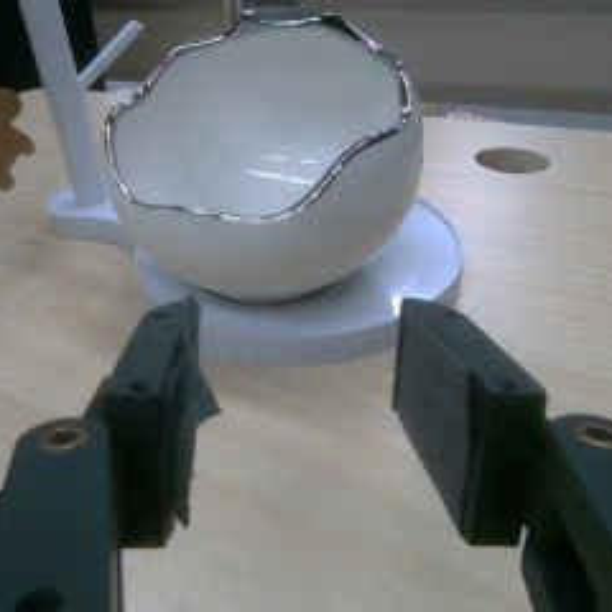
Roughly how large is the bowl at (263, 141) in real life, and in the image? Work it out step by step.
Physical size: about 12.2 cm
Opposite edges: (125, 230), (411, 87)
Size in pixels = sqrt((411 - 125)^2 + (230 - 87)^2) = 320 px
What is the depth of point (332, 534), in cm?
16.8
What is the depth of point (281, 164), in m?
0.281
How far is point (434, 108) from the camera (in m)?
1.551
